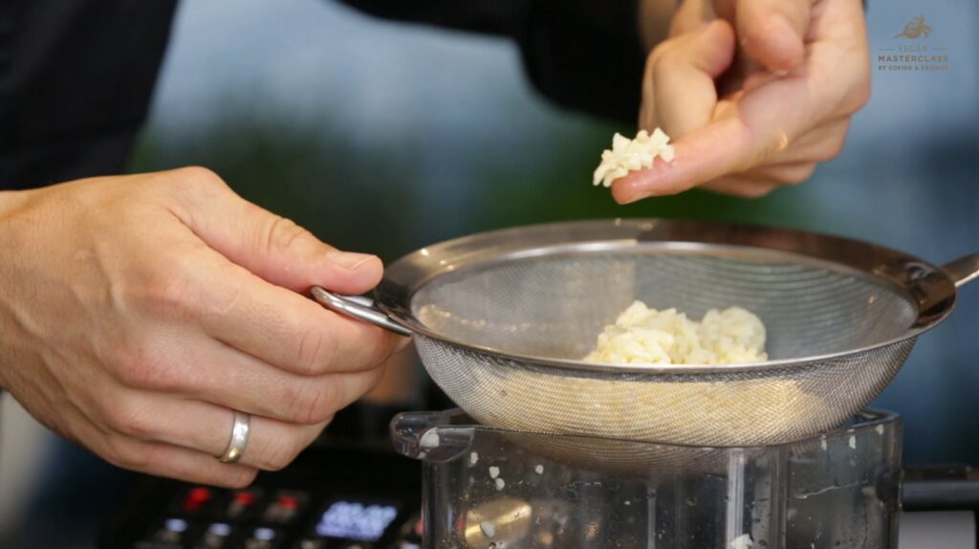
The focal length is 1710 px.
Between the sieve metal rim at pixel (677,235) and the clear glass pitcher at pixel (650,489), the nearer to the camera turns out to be the clear glass pitcher.
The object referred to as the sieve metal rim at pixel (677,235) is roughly 0.198m long.
